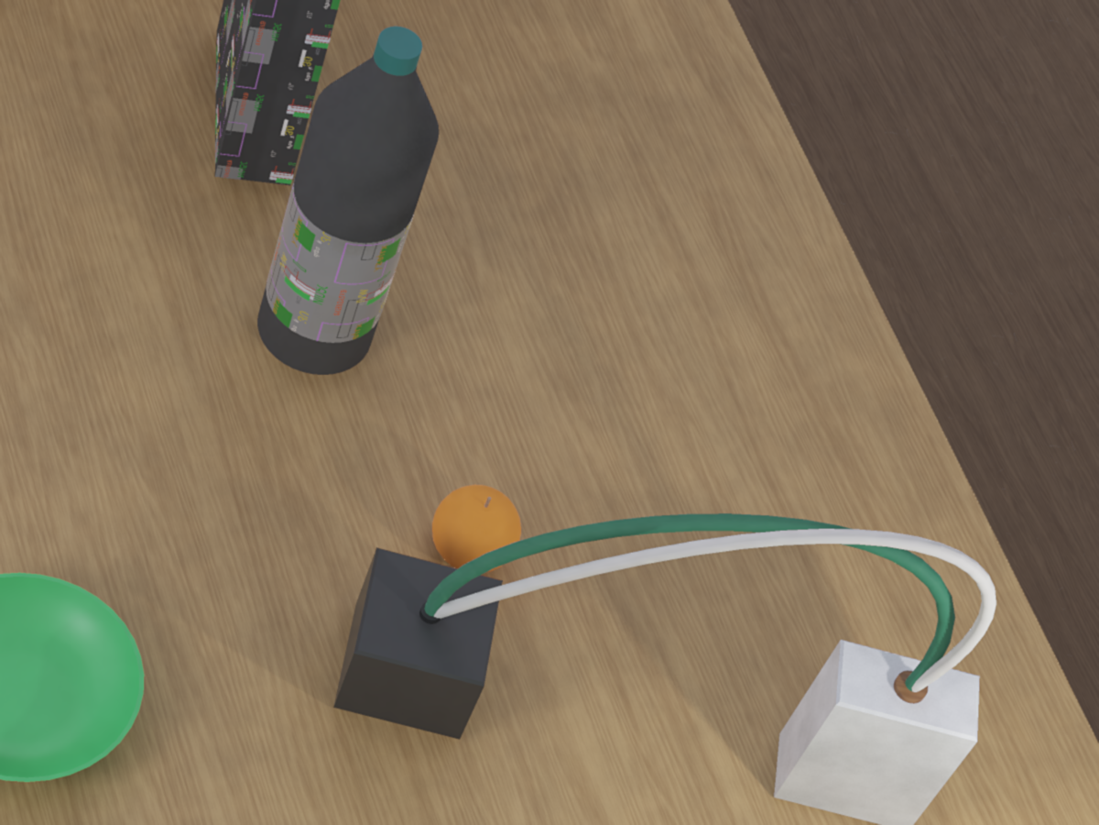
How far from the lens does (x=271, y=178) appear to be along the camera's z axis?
81.30 inches

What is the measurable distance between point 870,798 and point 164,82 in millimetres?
798

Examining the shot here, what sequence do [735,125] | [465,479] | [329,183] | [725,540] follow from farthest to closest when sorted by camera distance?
[735,125]
[465,479]
[329,183]
[725,540]

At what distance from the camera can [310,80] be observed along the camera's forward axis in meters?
1.979

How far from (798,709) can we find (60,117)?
736mm

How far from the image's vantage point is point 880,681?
69.62 inches

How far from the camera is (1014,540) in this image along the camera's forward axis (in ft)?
10.400

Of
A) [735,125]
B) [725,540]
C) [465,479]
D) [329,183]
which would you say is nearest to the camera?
[725,540]

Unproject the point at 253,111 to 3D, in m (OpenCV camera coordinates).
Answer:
(-0.225, -0.228, 2.002)

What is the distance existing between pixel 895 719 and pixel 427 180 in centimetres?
62.3

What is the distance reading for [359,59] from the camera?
217.5cm

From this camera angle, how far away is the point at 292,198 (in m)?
1.867

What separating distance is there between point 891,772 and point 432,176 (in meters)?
0.628

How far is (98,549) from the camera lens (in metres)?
1.831

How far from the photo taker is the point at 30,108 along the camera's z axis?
6.737 ft

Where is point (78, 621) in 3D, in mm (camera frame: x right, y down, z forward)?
(-316, 140, 1773)

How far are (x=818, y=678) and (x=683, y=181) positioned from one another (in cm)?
53.2

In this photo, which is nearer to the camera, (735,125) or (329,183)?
(329,183)

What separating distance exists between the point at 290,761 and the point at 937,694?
436mm

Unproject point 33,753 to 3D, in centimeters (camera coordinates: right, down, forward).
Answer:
(-33.6, 22.2, 172.2)

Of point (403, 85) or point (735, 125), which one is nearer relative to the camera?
point (403, 85)

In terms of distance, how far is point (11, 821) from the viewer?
169.4cm

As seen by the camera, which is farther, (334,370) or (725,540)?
(334,370)
